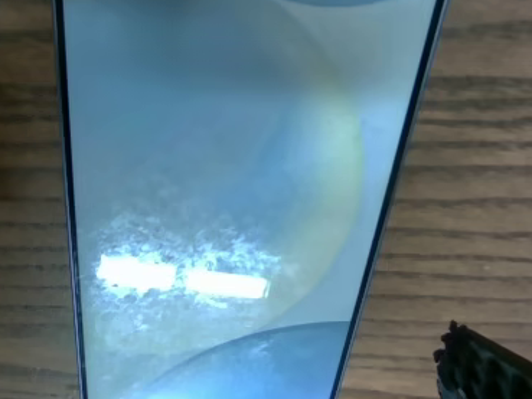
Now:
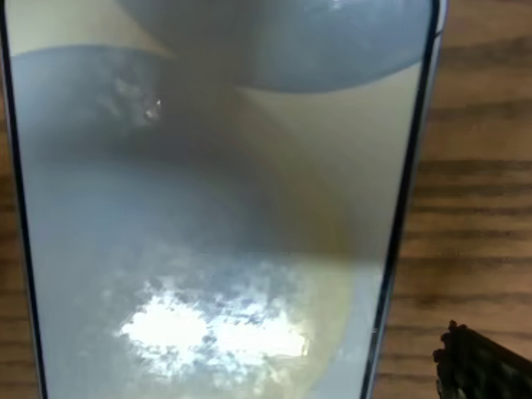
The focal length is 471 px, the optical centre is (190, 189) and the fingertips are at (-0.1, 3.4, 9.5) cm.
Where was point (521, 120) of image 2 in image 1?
[516, 40]
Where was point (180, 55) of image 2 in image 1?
out of view
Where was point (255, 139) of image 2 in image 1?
[286, 49]
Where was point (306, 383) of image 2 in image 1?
[314, 278]
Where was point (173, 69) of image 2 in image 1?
out of view
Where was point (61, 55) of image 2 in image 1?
out of view
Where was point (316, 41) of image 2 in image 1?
out of view
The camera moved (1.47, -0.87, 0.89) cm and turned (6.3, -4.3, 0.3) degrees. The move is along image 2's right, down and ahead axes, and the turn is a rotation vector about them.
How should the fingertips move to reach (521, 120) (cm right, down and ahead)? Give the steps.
Match in image 1: (516, 40)
Lens distortion: small
Without the rotation = (516, 40) rotated by (-6.3, 4.3, -0.3) degrees = (560, 87)
Disparity in x = 560 - 521 = 39 px
Pixels from centre = 560 - 190 = 370 px
Depth = (focal length * move right - pixels from centre * move ahead) / disparity = (471 * 1.47 - 370 * 0.89) / 39 = (692.37 - 329.3) / 39 = 363.07 / 39 = 9.3 cm
Right of the camera = (x - centre x) * depth / focal length = (521 - 190) * 9.3 / 471 = 6.5 cm
Down from the camera = (y - centre y) * depth / focal length = (120 - 189) * 9.3 / 471 = -1.4 cm
Offset = (right, down, depth) - fingertips = (6.5, -1.4, 9.3) - (-0.1, 3.4, 9.5) = (6.6, -4.8, -0.2) cm
Between the fingers? no
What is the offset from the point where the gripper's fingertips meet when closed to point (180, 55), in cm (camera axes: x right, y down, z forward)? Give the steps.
Match in image 1: out of view, so can't triangulate
Estimated depth: about 8.8 cm
Right of the camera = (x - centre x) * depth / focal length = (180 - 190) * 8.8 / 471 = -0.2 cm
Down from the camera = (y - centre y) * depth / focal length = (55 - 189) * 8.8 / 471 = -2.5 cm
Offset = (right, down, depth) - fingertips = (-0.2, -2.5, 8.8) - (-0.1, 3.4, 9.5) = (-0.1, -5.9, -0.7) cm
Between the fingers? no
